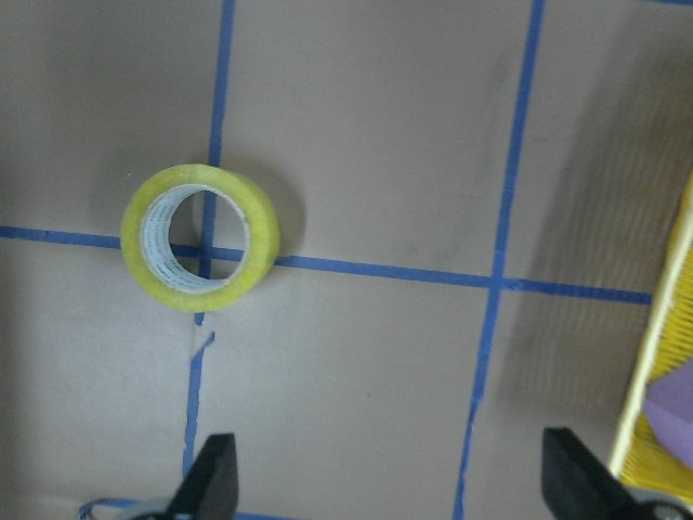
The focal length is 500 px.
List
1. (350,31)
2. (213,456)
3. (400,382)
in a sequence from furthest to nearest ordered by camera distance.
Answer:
(400,382) > (350,31) > (213,456)

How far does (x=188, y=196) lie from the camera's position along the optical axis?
416 mm

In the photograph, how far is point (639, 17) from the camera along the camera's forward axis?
1.264 feet

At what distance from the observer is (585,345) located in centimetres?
41.8

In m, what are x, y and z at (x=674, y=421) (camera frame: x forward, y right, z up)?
(0.364, 0.238, -0.117)

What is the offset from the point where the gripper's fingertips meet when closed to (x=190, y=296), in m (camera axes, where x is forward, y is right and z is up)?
(0.215, -0.130, 0.032)

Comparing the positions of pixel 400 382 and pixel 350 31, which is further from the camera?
pixel 400 382

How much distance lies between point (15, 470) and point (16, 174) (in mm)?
265

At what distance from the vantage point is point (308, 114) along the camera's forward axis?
1.324 ft

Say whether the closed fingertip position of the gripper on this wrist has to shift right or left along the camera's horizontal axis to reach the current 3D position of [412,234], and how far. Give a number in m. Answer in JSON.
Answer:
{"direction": "right", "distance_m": 0.040}

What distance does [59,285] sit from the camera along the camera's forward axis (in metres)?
0.429

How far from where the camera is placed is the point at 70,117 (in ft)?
1.349

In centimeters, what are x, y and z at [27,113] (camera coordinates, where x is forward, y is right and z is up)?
(41.2, -26.4, 12.3)

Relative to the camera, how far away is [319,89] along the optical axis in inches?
15.78

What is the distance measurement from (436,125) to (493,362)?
20.1cm

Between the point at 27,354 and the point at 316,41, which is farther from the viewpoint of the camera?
the point at 27,354

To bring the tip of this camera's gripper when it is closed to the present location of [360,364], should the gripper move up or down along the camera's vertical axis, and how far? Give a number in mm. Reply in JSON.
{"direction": "down", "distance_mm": 29}

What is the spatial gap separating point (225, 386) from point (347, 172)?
0.688ft

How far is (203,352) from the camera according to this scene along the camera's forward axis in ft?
1.416

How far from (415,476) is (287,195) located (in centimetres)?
26.5

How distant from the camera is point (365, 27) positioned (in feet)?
1.291

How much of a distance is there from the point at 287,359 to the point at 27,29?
34.2 centimetres

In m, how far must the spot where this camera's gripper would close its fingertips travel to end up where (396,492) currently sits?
0.316

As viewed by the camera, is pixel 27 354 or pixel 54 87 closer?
pixel 54 87

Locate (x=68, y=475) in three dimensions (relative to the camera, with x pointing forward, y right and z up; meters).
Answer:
(0.450, -0.251, -0.192)

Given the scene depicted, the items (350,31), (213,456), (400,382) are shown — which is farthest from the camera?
(400,382)

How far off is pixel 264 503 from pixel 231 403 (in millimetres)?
96
